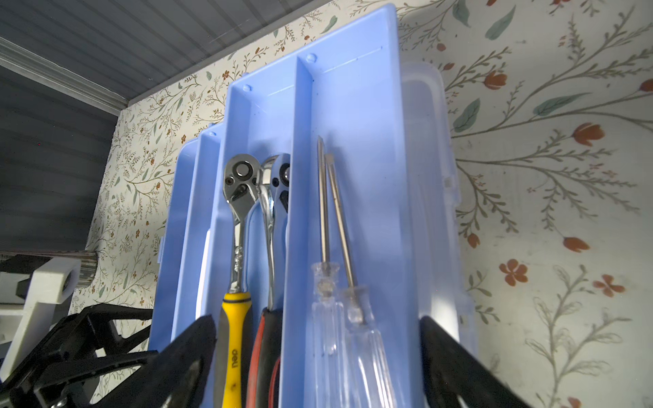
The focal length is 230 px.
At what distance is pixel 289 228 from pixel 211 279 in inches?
2.38

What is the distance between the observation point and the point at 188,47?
1.627 ft

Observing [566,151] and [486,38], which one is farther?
[486,38]

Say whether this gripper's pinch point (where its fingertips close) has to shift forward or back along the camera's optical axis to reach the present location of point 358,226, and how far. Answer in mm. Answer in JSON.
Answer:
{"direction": "forward", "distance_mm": 26}

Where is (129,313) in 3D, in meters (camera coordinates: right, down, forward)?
(-0.217, 0.126, 0.268)

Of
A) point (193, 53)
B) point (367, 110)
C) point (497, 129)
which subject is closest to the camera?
point (367, 110)

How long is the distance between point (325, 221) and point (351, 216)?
1.4cm

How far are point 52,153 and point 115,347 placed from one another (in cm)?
64.2

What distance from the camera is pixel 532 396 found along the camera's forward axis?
15.1 centimetres

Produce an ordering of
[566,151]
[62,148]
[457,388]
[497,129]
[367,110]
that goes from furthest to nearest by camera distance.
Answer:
[62,148]
[497,129]
[566,151]
[367,110]
[457,388]

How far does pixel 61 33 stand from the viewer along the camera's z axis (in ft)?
1.607

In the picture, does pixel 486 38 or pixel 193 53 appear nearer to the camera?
pixel 486 38

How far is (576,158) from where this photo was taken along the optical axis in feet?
0.531

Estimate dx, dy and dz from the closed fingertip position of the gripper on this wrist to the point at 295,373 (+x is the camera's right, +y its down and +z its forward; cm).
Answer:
(-0.8, 2.4, 1.0)

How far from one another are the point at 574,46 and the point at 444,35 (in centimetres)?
9.7

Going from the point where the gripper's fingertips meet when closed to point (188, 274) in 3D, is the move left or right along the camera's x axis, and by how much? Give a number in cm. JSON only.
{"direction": "left", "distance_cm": 9.5}

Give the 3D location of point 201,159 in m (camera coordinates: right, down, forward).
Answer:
(-0.095, -0.031, 0.193)

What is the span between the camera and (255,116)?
0.179 m

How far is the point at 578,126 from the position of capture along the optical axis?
16.5cm

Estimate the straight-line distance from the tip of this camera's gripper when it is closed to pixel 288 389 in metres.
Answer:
0.029

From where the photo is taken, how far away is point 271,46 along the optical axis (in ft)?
1.212

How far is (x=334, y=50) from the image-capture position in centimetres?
14.2

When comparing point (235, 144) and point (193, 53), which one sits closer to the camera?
point (235, 144)

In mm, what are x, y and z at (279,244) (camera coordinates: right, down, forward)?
(-21, 25, 133)

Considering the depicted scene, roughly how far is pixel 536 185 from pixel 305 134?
176 mm

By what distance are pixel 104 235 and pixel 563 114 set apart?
0.824 m

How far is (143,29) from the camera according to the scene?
1.511ft
